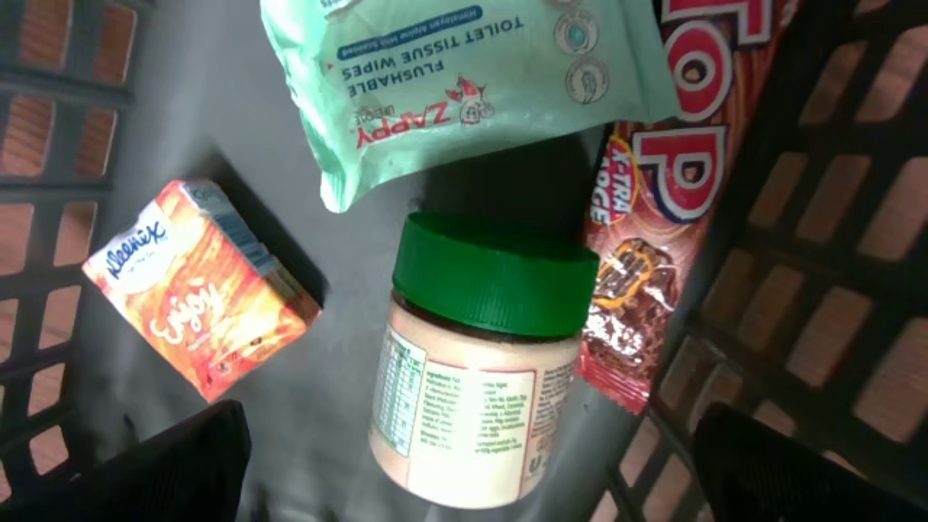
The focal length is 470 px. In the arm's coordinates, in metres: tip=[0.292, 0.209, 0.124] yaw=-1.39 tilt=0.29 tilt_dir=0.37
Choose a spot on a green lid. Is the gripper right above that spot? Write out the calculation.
Green lid: pixel (503, 282)
Going straight down, the gripper lands at: (471, 360)
Gap right in the picture ≈ 0.008 m
Gap up in the picture ≈ 0.023 m
Picture right, in the arm's axes = (cos(yaw), sin(yaw)) = (cos(-1.39), sin(-1.39)) = (0.180, -0.984)
Picture up, in the arm's axes = (-sin(yaw), cos(yaw)) = (0.984, 0.180)
Move = gap right × picture right + gap up × picture up = 0.008 × (0.180, -0.984) + 0.023 × (0.984, 0.180) = (0.024, -0.004) m
New position = tip + move = (0.292, 0.209) + (0.024, -0.004) = (0.316, 0.205) m
Length of the move = √(0.024² + (-0.004)²) = 0.024 m
Lined up (within 0.02 m)? 0.024 ≥ 0.02, so no
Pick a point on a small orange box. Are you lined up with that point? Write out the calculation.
Small orange box: pixel (184, 273)
Going straight down, the gripper lands at: (471, 360)
Gap right in the picture ≈ -0.108 m
Gap up in the picture ≈ 0.016 m
Picture right, in the arm's axes = (cos(yaw), sin(yaw)) = (cos(-1.39), sin(-1.39)) = (0.180, -0.984)
Picture up, in the arm's axes = (-sin(yaw), cos(yaw)) = (0.984, 0.180)
Move = gap right × picture right + gap up × picture up = -0.108 × (0.180, -0.984) + 0.016 × (0.984, 0.180) = (-0.004, 0.109) m
New position = tip + move = (0.292, 0.209) + (-0.004, 0.109) = (0.288, 0.318) m
Length of the move = √((-0.004)² + 0.109²) = 0.109 m
Lined up (within 0.02 m)? 0.109 ≥ 0.02, so no
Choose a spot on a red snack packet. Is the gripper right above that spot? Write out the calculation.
Red snack packet: pixel (669, 158)
Going straight down, the gripper lands at: (471, 360)
Gap right in the picture ≈ 0.066 m
Gap up in the picture ≈ 0.058 m
Picture right, in the arm's axes = (cos(yaw), sin(yaw)) = (cos(-1.39), sin(-1.39)) = (0.180, -0.984)
Picture up, in the arm's axes = (-sin(yaw), cos(yaw)) = (0.984, 0.180)
Move = gap right × picture right + gap up × picture up = 0.066 × (0.180, -0.984) + 0.058 × (0.984, 0.180) = (0.069, -0.055) m
New position = tip + move = (0.292, 0.209) + (0.069, -0.055) = (0.361, 0.154) m
Length of the move = √(0.069² + (-0.055)²) = 0.088 m
Lined up (within 0.02 m)? 0.088 ≥ 0.02, so no
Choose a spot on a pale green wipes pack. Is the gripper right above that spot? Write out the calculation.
Pale green wipes pack: pixel (432, 81)
Going straight down, the gripper lands at: (471, 360)
Gap right in the picture ≈ -0.016 m
Gap up in the picture ≈ 0.081 m
Picture right, in the arm's axes = (cos(yaw), sin(yaw)) = (cos(-1.39), sin(-1.39)) = (0.180, -0.984)
Picture up, in the arm's axes = (-sin(yaw), cos(yaw)) = (0.984, 0.180)
Move = gap right × picture right + gap up × picture up = -0.016 × (0.180, -0.984) + 0.081 × (0.984, 0.180) = (0.077, 0.030) m
New position = tip + move = (0.292, 0.209) + (0.077, 0.030) = (0.369, 0.239) m
Length of the move = √(0.077² + 0.030²) = 0.083 m
Lined up (within 0.02 m)? 0.083 ≥ 0.02, so no
